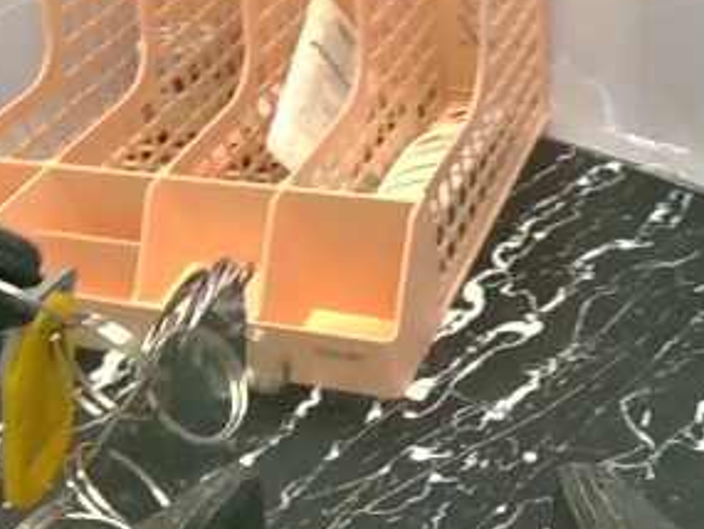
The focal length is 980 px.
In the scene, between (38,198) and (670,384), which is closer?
(670,384)

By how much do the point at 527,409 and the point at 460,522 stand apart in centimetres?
8.2

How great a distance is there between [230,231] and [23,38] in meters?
0.318

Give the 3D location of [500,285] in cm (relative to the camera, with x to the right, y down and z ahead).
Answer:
(9.2, 1.3, 59.4)

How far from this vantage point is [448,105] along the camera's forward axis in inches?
30.14

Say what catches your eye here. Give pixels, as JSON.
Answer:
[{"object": "keys", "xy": [40, 406]}]

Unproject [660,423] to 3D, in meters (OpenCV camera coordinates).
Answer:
(0.158, 0.081, 0.481)

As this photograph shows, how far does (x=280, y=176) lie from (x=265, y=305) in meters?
0.171

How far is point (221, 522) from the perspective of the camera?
4.56 inches

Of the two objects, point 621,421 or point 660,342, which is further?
point 660,342

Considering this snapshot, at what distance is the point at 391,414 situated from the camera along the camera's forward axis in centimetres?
52.0

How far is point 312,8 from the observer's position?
71.6 cm

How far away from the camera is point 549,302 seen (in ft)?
1.880

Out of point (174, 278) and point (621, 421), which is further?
point (174, 278)

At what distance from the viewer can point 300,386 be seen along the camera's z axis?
55.1 cm

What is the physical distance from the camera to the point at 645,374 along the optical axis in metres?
0.511

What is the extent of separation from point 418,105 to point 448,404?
0.277m

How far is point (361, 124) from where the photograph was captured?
0.639 meters
